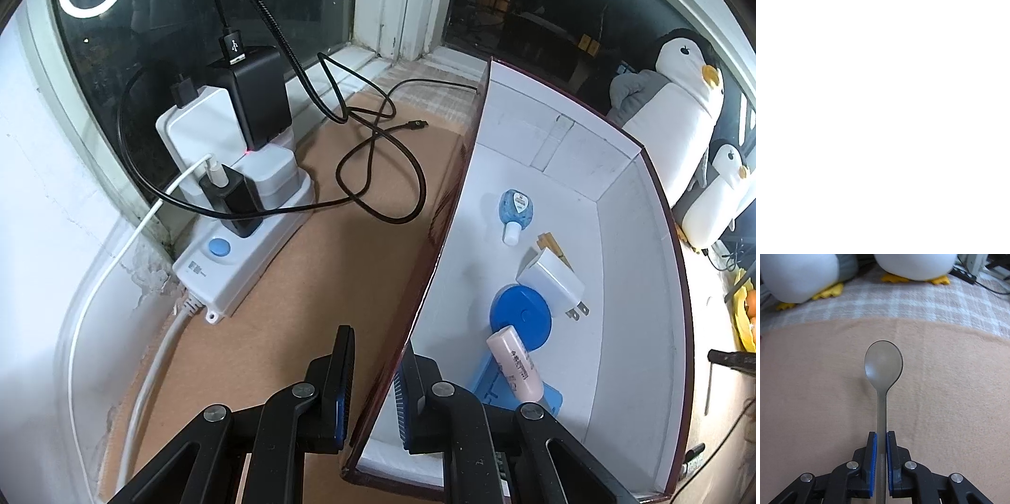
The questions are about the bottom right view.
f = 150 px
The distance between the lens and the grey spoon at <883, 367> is 130 millimetres.
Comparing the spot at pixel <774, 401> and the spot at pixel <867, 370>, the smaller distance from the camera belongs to the spot at pixel <867, 370>.
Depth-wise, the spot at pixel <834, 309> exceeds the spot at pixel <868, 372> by 69 millimetres.
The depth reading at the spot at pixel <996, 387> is 140 millimetres.
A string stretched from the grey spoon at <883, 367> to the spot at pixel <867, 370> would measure 14 millimetres.
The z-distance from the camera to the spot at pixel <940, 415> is 139 millimetres.
